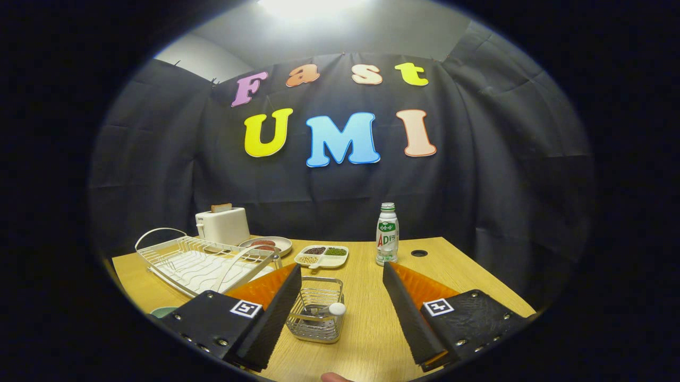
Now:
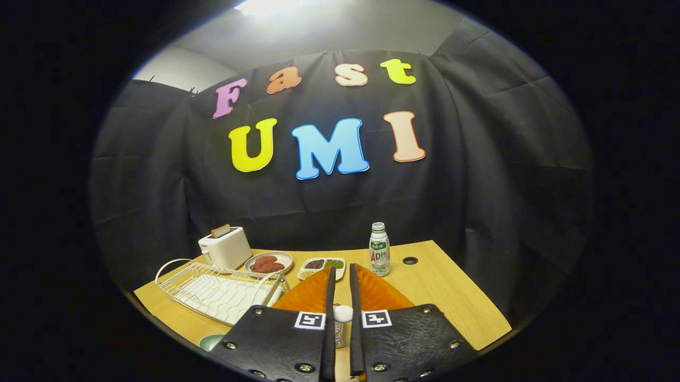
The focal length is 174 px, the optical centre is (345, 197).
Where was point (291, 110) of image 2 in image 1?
[307, 102]
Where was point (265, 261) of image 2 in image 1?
[262, 245]
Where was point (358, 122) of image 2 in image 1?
[371, 116]
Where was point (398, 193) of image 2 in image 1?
[408, 187]
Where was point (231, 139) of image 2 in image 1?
[246, 126]
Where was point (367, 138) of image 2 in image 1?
[379, 131]
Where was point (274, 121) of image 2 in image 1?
[290, 111]
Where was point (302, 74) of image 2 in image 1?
[321, 71]
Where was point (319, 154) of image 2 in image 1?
[331, 144]
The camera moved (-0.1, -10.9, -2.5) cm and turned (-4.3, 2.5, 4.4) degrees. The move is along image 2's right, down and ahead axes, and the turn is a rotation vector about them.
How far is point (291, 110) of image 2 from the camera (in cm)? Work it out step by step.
Same point in image 1: (307, 102)
Lens distortion: too large to triangulate
Estimated depth ≈ 74.9 cm
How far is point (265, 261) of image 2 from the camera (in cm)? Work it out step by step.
Same point in image 1: (262, 245)
Lens distortion: too large to triangulate
Estimated depth ≈ 59.9 cm
